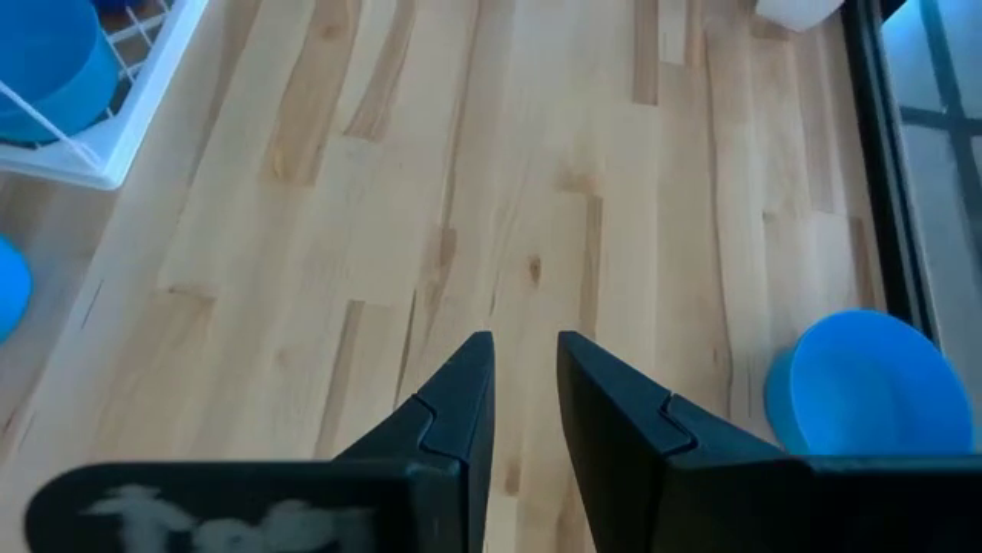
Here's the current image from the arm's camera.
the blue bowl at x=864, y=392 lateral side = right
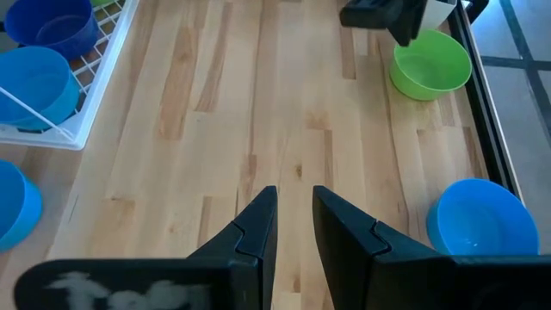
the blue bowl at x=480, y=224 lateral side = right
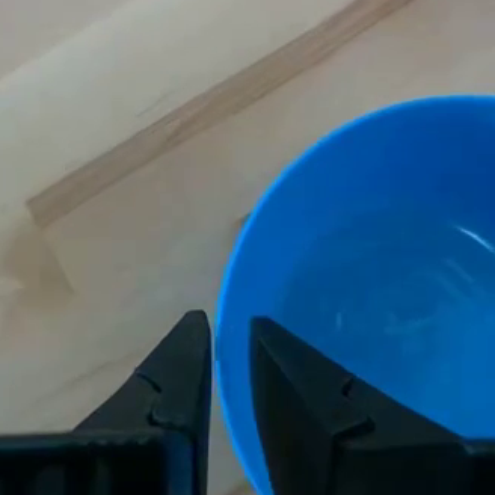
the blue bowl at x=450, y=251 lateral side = right
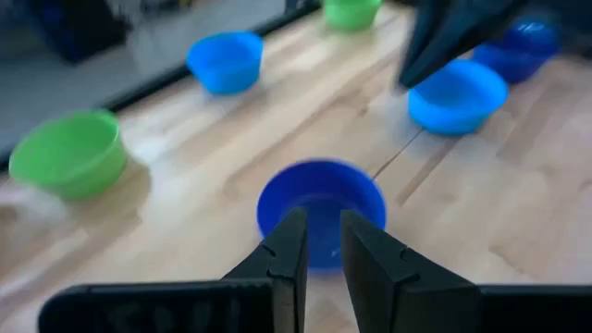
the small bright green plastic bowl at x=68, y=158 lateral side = left
